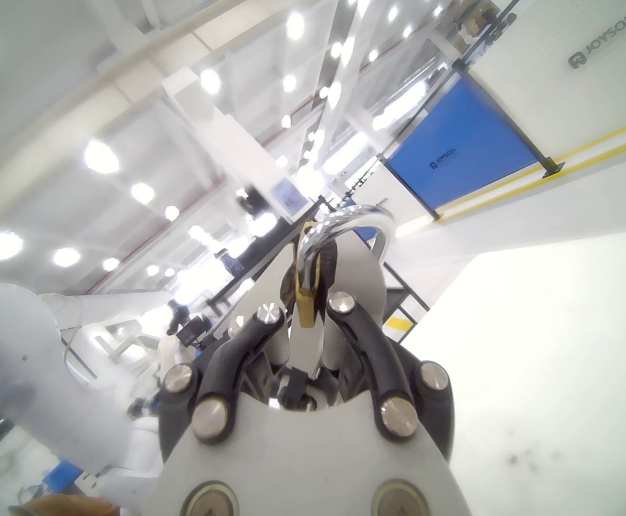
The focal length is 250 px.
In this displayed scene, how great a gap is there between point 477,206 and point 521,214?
0.804 metres

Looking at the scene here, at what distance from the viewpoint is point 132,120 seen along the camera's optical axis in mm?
3067

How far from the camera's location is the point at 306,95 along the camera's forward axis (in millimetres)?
4928

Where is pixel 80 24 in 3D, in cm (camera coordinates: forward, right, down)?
(218.1, -239.1, -239.6)

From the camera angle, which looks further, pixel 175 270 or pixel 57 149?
pixel 175 270

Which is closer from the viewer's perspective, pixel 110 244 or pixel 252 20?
pixel 252 20

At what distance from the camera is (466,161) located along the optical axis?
2.415m

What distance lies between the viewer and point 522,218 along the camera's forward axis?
1786mm

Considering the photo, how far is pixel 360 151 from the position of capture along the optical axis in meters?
5.974

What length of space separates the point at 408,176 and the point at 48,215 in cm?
490.1

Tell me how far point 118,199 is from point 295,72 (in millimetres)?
3715

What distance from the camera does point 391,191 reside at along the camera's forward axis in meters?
3.585

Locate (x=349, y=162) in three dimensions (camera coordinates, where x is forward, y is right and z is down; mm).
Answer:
(6028, 877, -2345)

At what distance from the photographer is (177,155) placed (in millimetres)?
4095

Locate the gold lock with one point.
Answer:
[305, 308]

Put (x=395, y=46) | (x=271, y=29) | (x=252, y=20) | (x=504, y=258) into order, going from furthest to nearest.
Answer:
(x=395, y=46), (x=271, y=29), (x=252, y=20), (x=504, y=258)

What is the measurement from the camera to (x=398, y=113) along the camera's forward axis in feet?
18.057

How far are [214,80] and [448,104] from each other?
121.15 inches
